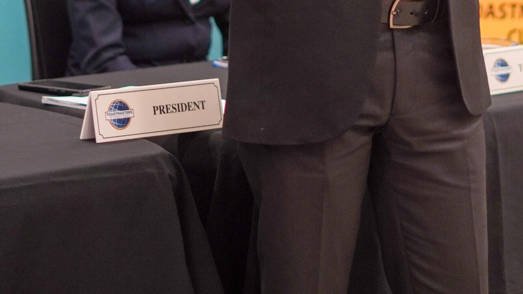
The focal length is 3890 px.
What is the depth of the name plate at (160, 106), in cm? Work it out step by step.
Endpoints: (83, 120), (221, 106)
Actual size: about 18.1 cm
Apparent size = sqrt((221 - 83)^2 + (120 - 106)^2) = 139 px
Depth = focal length * actual size / apparent size = 3890 * 18.1 / 139 = 506.5 cm
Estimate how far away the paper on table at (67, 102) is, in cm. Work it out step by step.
Endpoints: (41, 102), (87, 103)
Actual size: about 6.2 cm
Apparent size = sqrt((87 - 41)^2 + (103 - 102)^2) = 46 px
Depth = focal length * actual size / apparent size = 3890 * 6.2 / 46 = 524.3 cm
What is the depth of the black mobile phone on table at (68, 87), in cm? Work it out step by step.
Endpoints: (17, 87), (107, 87)
Actual size: about 12.4 cm
Apparent size = 107 - 17 = 90 px
Depth = focal length * actual size / apparent size = 3890 * 12.4 / 90 = 536.0 cm
